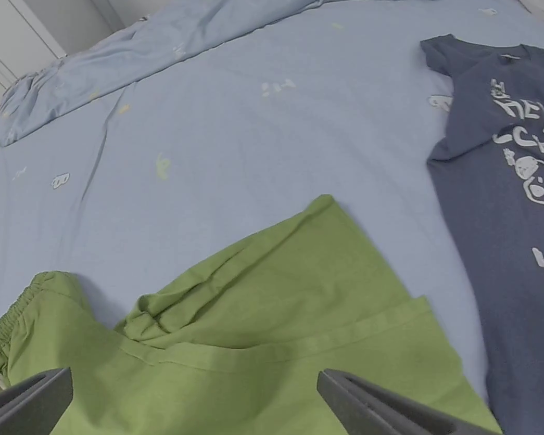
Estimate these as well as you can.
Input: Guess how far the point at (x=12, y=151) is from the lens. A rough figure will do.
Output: 21 in
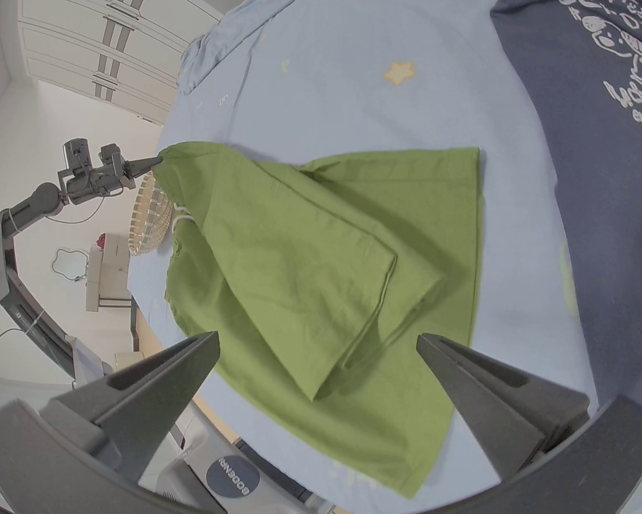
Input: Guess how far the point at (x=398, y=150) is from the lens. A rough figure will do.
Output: 6 in
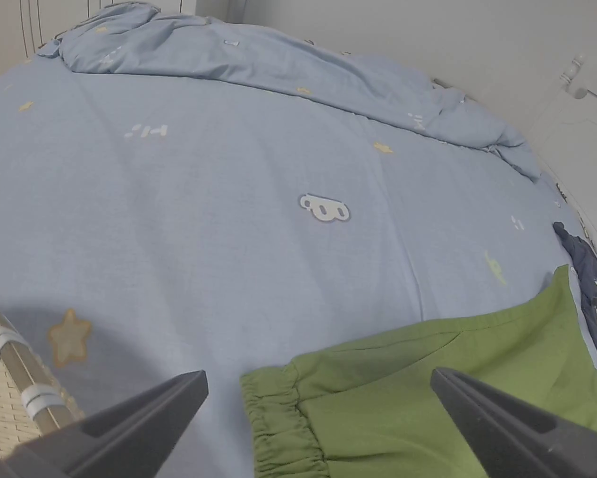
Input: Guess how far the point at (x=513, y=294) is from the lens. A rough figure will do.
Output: 9 in
